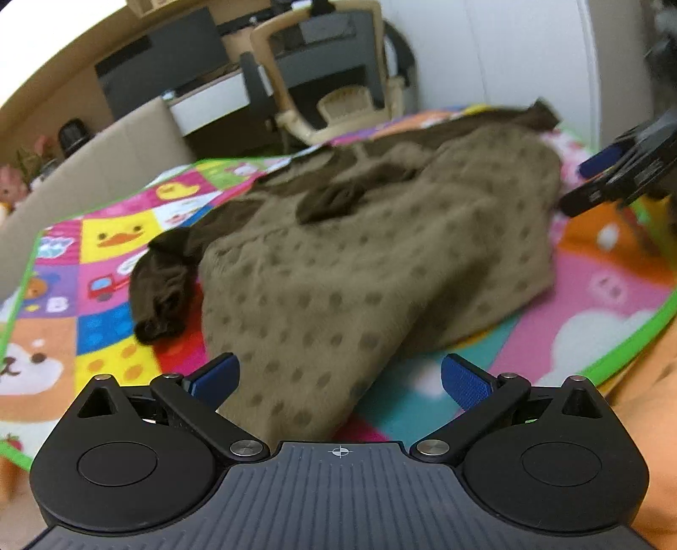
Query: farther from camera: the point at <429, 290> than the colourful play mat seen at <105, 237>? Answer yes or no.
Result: No
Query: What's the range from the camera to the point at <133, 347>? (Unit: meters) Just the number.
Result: 0.250
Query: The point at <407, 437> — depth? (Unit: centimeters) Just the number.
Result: 14.2
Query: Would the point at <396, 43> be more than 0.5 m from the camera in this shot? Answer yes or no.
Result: Yes
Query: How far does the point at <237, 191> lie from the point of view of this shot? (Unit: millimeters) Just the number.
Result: 496
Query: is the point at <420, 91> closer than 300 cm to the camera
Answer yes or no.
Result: Yes
